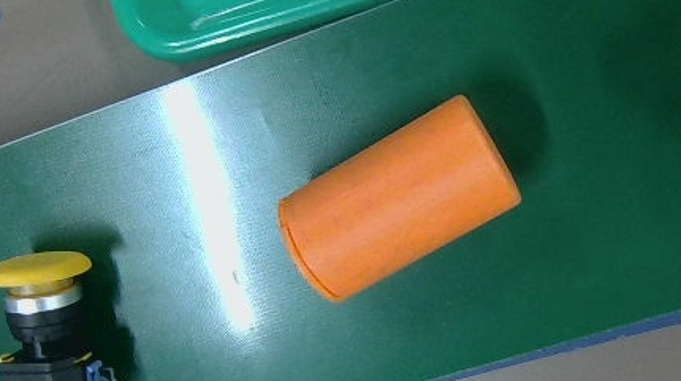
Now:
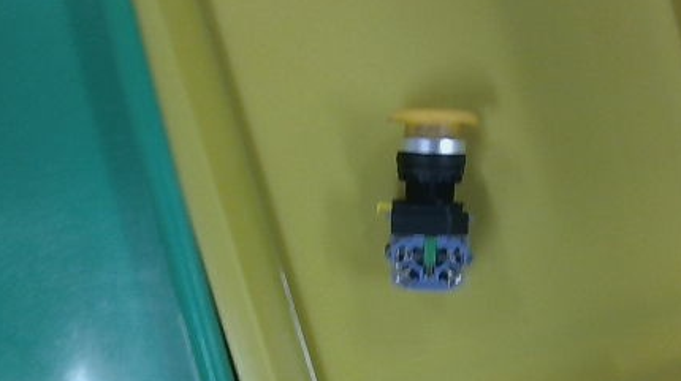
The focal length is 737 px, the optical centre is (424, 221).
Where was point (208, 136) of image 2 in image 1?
out of view
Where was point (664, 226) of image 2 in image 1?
out of view
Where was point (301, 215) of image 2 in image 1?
out of view
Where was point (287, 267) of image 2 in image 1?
out of view
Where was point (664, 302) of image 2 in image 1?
out of view
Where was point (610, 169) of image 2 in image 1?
out of view
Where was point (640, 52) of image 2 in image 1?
out of view
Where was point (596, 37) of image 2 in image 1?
out of view
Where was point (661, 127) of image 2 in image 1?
out of view
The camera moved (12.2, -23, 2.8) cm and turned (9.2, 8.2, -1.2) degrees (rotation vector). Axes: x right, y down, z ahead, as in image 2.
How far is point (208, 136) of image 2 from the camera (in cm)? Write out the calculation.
Match in image 1: out of view, so can't triangulate
Depth by eye ≈ 30.0 cm
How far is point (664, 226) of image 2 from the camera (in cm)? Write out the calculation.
Match in image 1: out of view, so can't triangulate
Depth by eye ≈ 33.5 cm
